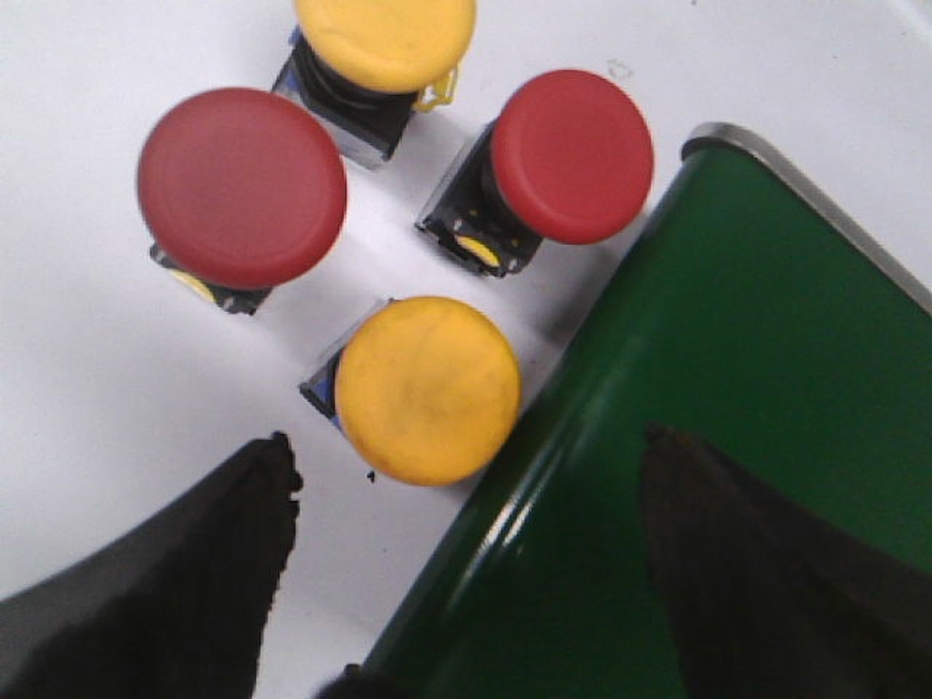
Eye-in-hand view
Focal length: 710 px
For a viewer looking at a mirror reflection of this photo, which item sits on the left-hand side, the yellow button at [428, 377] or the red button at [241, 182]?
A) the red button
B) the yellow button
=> B)
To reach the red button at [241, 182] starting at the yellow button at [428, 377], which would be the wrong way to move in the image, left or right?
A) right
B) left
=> A)
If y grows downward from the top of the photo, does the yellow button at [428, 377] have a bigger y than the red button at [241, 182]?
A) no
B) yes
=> B)
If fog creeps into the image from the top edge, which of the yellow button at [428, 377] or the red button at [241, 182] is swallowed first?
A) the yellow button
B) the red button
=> B)
